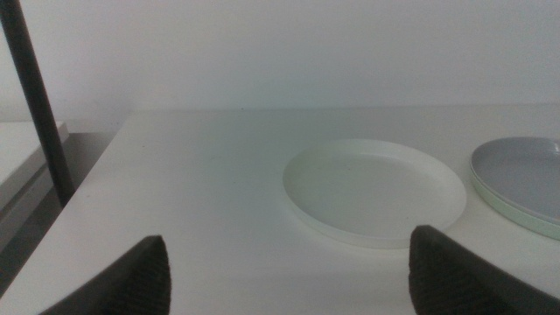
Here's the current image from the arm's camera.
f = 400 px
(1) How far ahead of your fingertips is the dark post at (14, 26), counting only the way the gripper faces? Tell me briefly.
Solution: To be level with the dark post at (14, 26), the gripper must still advance 277 mm.
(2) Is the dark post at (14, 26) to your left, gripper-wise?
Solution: yes
